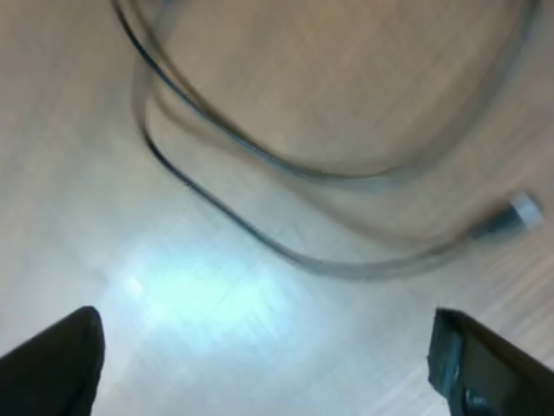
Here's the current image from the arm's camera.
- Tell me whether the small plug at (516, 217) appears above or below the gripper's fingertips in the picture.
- above
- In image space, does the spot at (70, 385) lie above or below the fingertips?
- below
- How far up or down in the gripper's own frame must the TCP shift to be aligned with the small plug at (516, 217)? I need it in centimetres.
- down: 2.8cm
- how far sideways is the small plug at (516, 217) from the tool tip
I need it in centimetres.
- right: 10.3cm
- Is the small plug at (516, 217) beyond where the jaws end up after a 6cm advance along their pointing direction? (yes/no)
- yes
